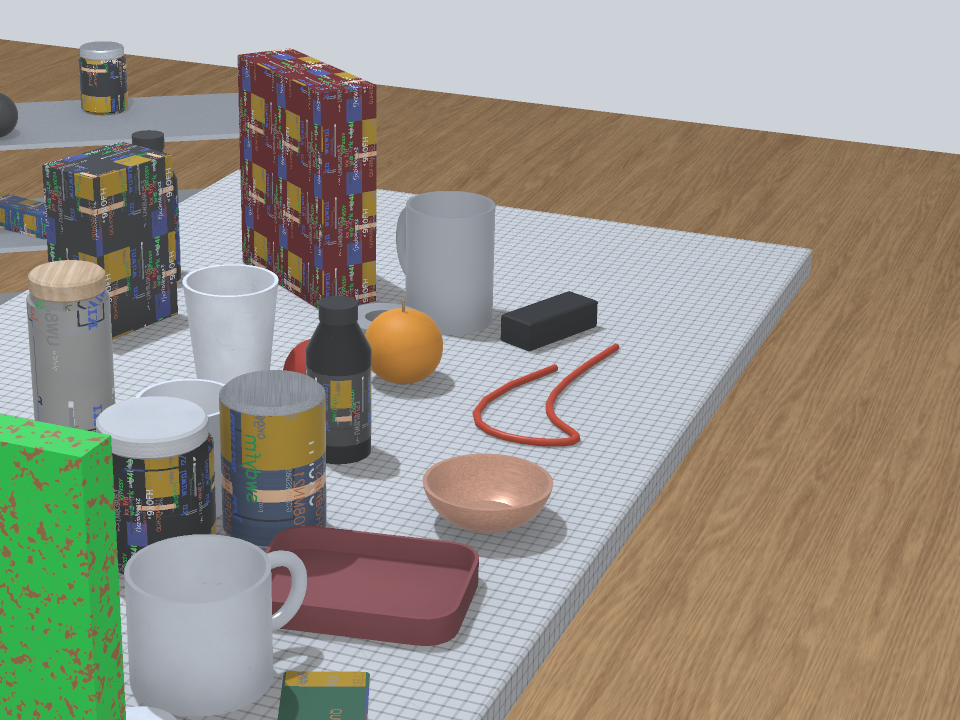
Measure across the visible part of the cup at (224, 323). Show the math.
Physical size ≈ 6.7 cm
Edges: (190, 329), (274, 316)
Size in pixels = √((274 - 190)² + (329 - 316)²) = 85 px
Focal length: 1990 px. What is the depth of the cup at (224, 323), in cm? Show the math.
Depth = focal length · physical size / size in pixels = 1990 · 6.7 / 85 = 156.9 cm
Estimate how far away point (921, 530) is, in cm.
353.8
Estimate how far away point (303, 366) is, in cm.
159.0
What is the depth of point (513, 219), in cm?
209.6
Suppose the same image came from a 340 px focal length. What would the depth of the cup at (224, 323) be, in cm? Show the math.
Depth = focal length · physical size / size in pixels = 340 · 6.7 / 85 = 26.8 cm
